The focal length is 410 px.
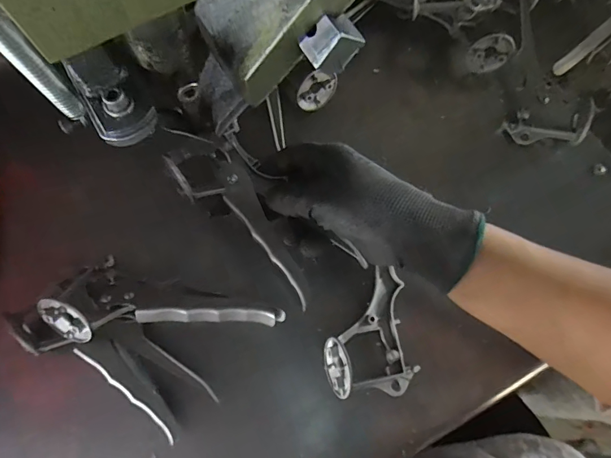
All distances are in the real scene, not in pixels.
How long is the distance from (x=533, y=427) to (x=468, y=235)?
13.73 inches

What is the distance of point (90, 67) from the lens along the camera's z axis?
175mm

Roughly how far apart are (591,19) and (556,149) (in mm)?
146

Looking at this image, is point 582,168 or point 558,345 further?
point 582,168

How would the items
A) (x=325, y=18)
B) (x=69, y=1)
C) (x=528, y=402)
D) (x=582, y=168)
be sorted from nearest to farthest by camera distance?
(x=69, y=1)
(x=325, y=18)
(x=582, y=168)
(x=528, y=402)

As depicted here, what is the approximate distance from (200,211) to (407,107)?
0.760ft

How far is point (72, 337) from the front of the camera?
31.1 centimetres

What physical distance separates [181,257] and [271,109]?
0.155 metres

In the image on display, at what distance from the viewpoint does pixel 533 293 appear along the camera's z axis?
0.247m

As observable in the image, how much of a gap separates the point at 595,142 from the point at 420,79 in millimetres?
178

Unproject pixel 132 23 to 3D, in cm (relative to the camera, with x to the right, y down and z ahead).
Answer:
(-5.5, -6.6, 13.3)

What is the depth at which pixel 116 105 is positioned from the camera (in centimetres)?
17.7

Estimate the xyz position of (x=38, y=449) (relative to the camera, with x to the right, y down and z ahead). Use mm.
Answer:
(-205, 170, 317)

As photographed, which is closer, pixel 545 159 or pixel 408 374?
pixel 408 374

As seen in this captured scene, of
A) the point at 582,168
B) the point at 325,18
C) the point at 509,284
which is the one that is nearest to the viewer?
the point at 325,18

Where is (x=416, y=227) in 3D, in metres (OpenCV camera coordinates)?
(0.068, -0.001, 0.254)

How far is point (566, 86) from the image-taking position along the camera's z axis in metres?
0.403

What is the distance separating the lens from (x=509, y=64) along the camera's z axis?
424mm

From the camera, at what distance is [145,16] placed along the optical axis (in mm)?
133

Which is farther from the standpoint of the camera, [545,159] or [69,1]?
[545,159]

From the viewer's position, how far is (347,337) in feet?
1.051

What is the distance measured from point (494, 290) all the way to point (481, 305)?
0.017m

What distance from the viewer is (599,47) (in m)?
0.406
